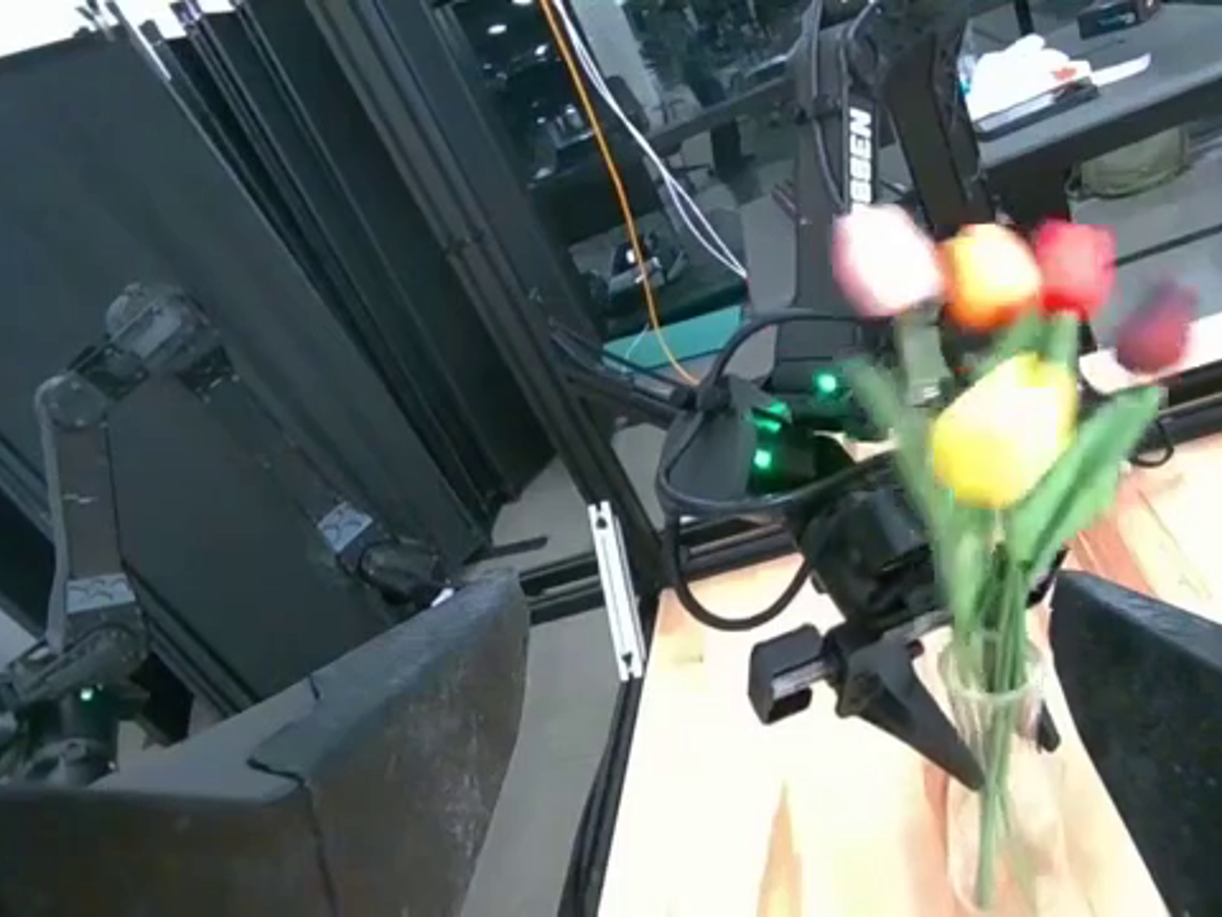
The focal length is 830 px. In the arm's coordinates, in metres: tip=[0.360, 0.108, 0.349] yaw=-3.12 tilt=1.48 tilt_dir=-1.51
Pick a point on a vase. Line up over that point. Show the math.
Vase: pixel (1024, 877)
Spot straight below the gripper: below the image
Error right in the image ~ 0.003 m
Error up in the image ~ 0.196 m
Image right, in the arm's axes = (cos(yaw), sin(yaw)) = (cos(-3.12), sin(-3.12)) = (-1.000, -0.022)
Image up, in the arm's axes = (-sin(yaw), cos(yaw)) = (0.022, -1.000)
Move = error right * image right + error up * image up = 0.003 * (-1.000, -0.022) + 0.196 * (0.022, -1.000) = (0.001, -0.196) m
New position = tip + move = (0.360, 0.108) + (0.001, -0.196) = (0.361, -0.088) m
Distance to move = sqrt(0.001**2 + (-0.196)**2) = 0.196 m
Already lined up (within 0.02 m)? 0.196 >= 0.02, so no
